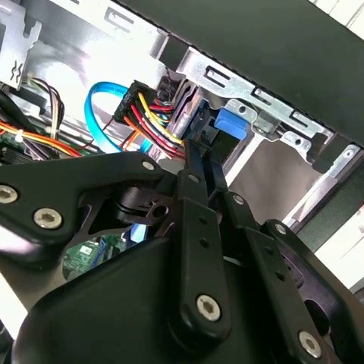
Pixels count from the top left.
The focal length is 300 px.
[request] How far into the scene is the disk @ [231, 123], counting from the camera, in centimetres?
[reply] That's 15.1 centimetres.
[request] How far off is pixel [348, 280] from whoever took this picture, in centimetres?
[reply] It's roughly 43.9 centimetres from the lens.
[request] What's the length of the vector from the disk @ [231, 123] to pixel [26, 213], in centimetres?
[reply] About 10.9 centimetres apart.
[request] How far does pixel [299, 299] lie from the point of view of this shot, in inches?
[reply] Roughly 3.2 inches from the viewpoint.
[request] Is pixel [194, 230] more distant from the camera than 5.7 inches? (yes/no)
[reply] no
